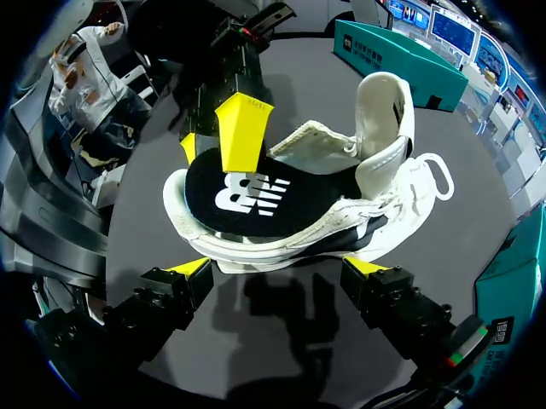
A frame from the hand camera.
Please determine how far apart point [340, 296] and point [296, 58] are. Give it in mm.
616

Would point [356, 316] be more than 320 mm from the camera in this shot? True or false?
false

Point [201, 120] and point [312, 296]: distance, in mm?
194

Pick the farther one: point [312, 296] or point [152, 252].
point [152, 252]

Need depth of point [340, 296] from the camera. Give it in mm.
167

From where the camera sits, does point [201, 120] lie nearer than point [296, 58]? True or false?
true

